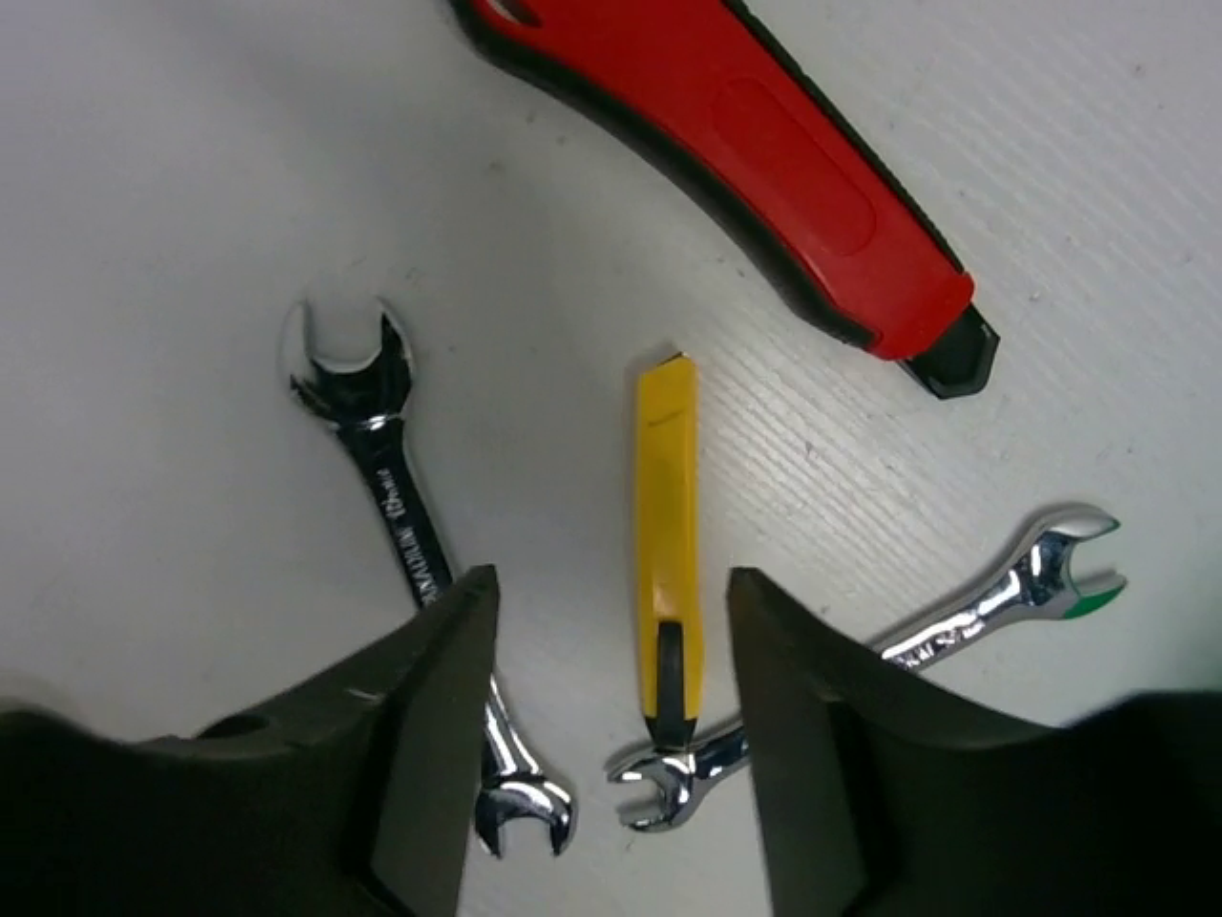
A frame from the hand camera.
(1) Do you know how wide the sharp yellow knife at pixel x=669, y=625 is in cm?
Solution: 1.4 centimeters.
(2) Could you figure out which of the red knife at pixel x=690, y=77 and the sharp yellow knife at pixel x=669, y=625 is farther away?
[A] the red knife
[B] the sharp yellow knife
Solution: B
